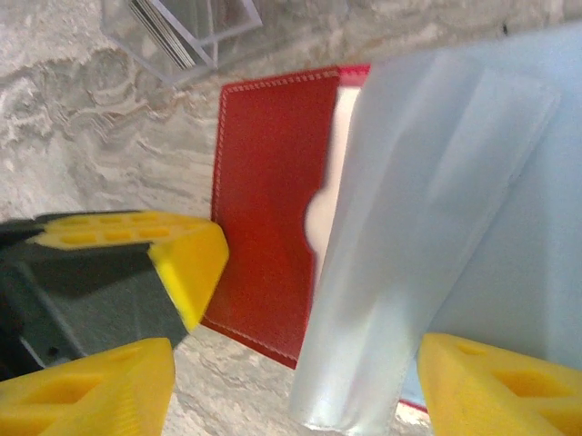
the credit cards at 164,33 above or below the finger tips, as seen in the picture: Above.
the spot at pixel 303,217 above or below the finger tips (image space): Above.
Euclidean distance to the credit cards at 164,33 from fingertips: 12.4 cm.
